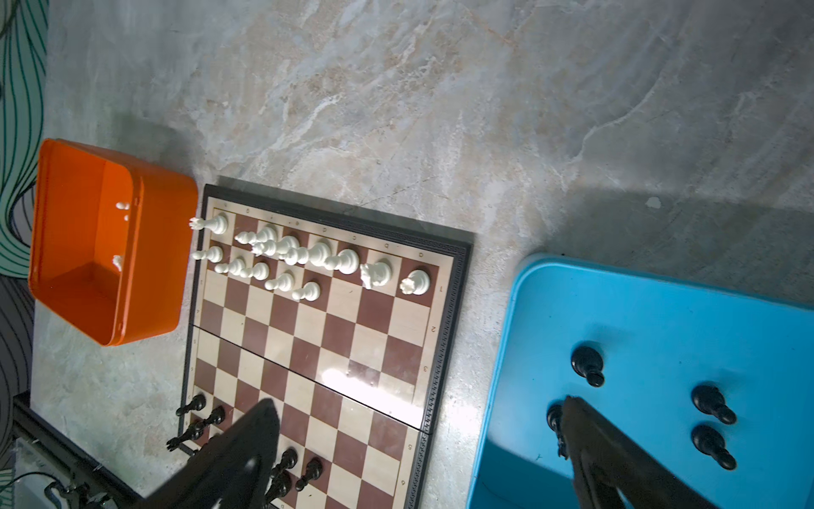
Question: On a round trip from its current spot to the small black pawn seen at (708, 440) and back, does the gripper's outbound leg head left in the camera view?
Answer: no

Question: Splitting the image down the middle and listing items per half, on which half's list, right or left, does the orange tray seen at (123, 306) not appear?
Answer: right

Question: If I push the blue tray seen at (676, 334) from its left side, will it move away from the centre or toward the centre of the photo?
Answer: away from the centre

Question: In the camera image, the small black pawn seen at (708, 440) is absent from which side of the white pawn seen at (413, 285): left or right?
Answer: left

